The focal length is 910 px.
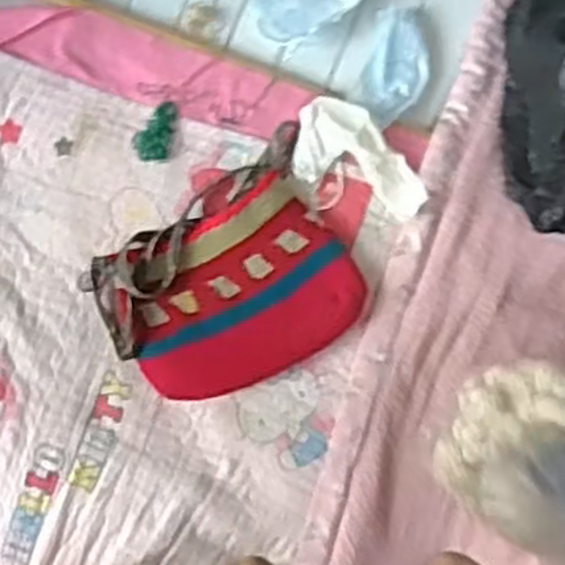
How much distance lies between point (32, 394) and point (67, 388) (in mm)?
37

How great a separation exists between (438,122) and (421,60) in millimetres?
64

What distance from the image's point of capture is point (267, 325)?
903 mm

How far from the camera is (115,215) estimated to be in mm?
908

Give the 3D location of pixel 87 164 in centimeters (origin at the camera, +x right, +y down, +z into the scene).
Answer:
(-19.7, -11.9, 90.2)

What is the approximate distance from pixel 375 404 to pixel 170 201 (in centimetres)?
27.9

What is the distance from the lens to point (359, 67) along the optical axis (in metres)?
0.913

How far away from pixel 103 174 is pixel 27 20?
179mm

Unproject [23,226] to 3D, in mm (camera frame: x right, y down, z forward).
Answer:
(-266, -57, 910)

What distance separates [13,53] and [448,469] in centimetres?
56.7

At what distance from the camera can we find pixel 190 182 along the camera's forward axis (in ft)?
2.973

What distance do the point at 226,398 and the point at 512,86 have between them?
40.7 centimetres

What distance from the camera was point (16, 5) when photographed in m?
0.892

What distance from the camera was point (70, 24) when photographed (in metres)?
0.898

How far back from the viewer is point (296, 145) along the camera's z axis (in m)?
0.893

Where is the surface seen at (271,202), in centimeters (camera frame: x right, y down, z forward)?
(-1.2, -7.7, 87.8)

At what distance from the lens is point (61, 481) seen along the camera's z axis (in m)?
0.917

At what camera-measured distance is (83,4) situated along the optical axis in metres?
0.907
